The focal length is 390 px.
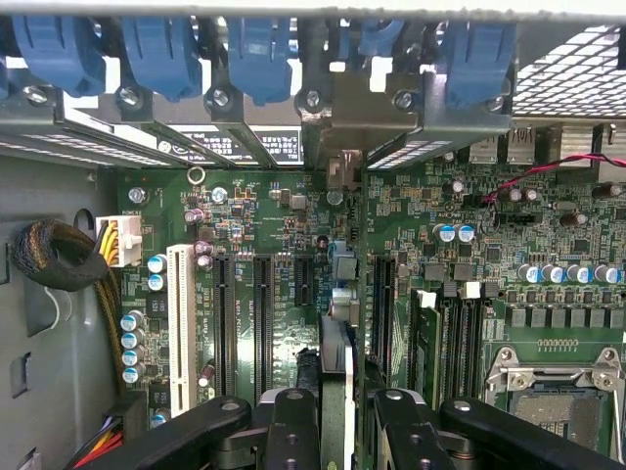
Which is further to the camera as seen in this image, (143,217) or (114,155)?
(143,217)

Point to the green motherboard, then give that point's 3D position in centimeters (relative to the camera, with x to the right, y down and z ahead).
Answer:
(275, 205), at (-1.9, -1.7, 19.6)

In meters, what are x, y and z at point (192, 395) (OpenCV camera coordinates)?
(-0.061, 0.079, 0.194)

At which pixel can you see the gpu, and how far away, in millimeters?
(340, 343), 137 millimeters

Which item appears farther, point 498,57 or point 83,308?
point 83,308

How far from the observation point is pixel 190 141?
0.120m

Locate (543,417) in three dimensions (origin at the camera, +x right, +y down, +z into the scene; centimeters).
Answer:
(12.5, 9.6, 20.6)

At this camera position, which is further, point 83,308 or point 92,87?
point 83,308

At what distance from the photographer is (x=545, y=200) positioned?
0.197m

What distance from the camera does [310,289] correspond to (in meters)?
0.198

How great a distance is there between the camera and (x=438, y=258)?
0.651 ft

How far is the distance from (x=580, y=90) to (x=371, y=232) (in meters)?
0.103

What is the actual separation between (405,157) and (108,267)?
0.421ft

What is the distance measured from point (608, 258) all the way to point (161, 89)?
22.6cm

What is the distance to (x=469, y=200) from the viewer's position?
195 millimetres

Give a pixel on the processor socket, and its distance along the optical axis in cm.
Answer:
[553,393], 20.5 cm

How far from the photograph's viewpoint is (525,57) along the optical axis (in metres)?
0.091

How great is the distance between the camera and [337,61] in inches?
3.30

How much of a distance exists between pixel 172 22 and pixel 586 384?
0.815 feet

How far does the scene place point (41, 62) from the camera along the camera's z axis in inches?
2.84
